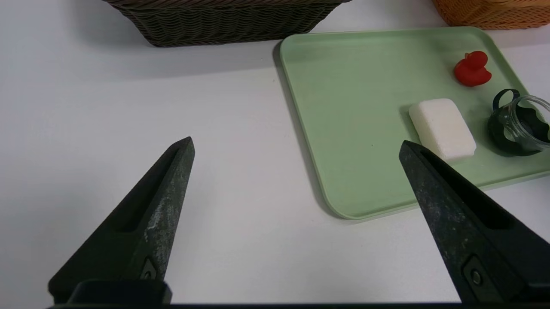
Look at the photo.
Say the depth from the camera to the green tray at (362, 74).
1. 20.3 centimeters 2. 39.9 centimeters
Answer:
2.
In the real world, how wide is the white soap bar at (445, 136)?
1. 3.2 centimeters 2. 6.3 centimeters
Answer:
2.
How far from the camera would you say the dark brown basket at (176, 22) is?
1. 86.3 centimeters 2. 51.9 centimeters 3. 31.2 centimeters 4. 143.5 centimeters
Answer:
3.
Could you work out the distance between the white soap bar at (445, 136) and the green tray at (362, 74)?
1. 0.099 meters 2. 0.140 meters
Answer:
2.
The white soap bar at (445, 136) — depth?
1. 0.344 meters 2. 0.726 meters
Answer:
1.
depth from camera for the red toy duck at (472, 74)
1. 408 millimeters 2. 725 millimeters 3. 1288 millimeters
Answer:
1.
